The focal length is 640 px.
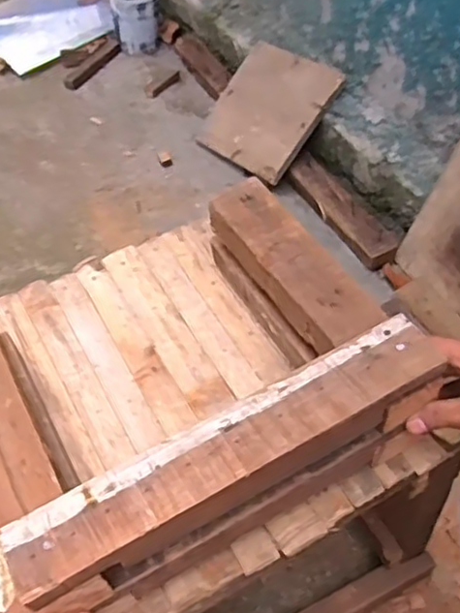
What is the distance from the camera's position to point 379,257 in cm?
119.7

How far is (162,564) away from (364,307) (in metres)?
0.256

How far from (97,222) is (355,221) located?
51.4cm

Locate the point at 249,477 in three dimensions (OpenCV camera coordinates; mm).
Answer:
(13, 118, 434)

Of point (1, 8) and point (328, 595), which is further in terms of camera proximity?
point (1, 8)

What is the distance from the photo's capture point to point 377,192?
125.6 cm

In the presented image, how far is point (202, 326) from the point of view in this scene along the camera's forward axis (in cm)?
66.3

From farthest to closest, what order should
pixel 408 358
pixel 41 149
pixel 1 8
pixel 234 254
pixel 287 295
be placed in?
pixel 1 8 > pixel 41 149 > pixel 234 254 > pixel 287 295 > pixel 408 358

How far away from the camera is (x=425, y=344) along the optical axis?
477 mm

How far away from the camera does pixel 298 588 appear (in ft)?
2.884

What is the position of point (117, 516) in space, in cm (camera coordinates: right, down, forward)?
(-7.5, 14.1, 42.4)

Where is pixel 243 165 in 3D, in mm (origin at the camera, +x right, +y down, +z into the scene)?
(29, -292, 1381)

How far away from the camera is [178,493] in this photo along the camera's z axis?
0.428 meters

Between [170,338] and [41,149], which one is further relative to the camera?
[41,149]

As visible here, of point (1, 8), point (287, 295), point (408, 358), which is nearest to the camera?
point (408, 358)

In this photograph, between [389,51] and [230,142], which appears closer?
[389,51]

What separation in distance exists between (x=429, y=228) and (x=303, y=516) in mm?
758

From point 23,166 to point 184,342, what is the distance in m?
0.982

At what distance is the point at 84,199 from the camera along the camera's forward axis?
137.2 cm

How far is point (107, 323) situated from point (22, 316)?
93 mm

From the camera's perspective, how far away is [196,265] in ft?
2.337

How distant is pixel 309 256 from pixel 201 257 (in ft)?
0.581

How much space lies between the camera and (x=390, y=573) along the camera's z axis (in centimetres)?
81.5
